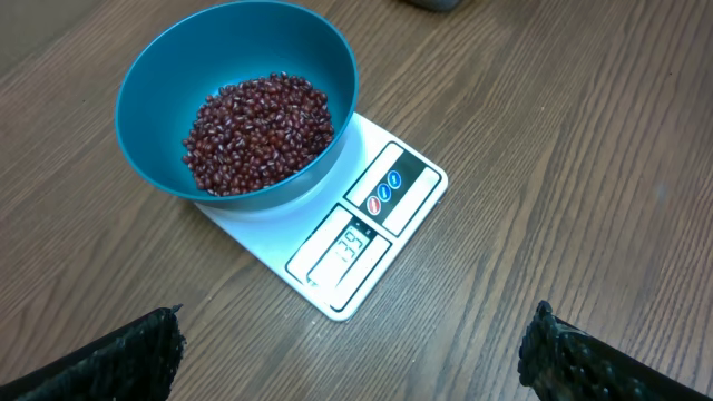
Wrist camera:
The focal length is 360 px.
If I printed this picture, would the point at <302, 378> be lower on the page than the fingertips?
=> yes
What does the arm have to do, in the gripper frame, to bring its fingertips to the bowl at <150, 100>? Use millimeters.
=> left: 155, up: 22, forward: 204
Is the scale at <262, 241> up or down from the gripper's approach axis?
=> down
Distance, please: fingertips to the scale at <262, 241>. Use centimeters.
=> 20.3
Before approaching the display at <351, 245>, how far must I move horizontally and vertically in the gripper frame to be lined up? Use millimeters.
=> left: 5, down: 82
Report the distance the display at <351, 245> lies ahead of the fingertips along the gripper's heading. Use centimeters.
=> 16.7
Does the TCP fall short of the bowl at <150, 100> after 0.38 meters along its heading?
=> no
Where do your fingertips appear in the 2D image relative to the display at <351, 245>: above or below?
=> below
